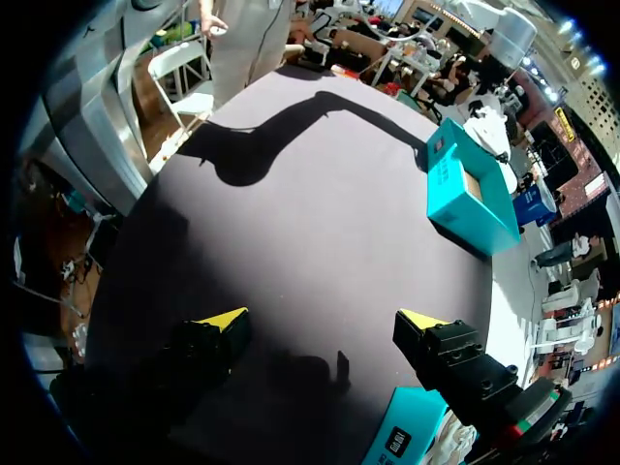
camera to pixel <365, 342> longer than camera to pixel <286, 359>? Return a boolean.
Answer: True
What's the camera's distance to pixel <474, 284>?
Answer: About 45.6cm.
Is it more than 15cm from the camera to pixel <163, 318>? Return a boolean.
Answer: True
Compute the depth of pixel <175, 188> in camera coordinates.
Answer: About 33.4cm.
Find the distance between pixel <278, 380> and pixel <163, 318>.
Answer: About 22.4cm.
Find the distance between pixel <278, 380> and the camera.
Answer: About 27.1cm.
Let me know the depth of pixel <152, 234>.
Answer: About 29.0cm.
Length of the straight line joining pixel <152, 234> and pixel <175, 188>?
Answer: About 10.8cm.
